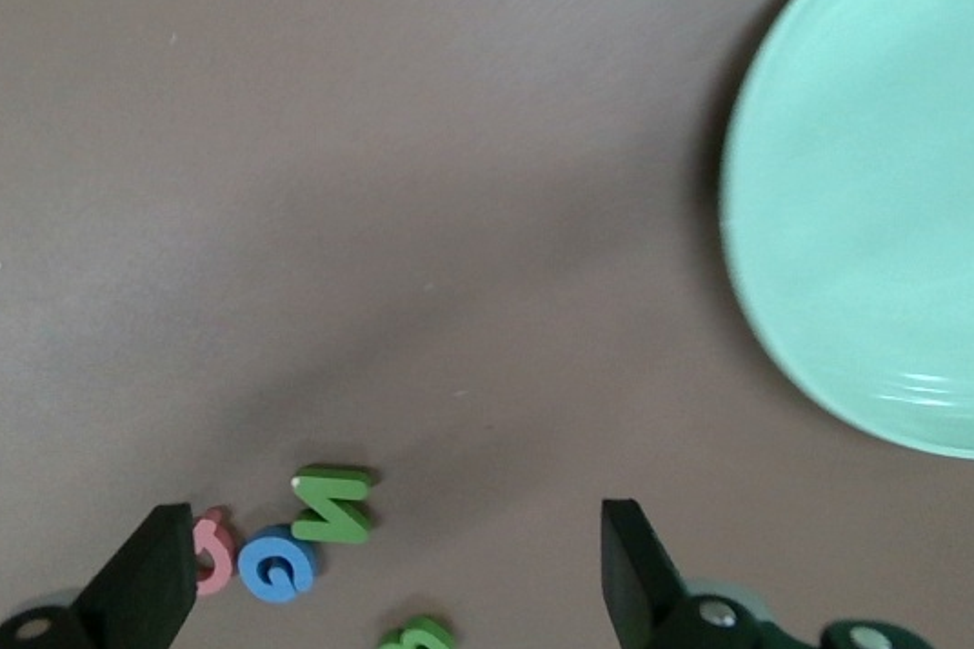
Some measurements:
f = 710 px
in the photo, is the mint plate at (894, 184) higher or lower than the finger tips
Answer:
higher
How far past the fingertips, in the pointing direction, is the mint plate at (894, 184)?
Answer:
about 93 millimetres
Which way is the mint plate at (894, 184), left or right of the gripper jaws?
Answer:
right
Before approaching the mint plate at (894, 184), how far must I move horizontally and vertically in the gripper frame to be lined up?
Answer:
right 173 millimetres, up 76 millimetres
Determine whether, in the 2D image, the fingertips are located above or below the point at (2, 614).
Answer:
above
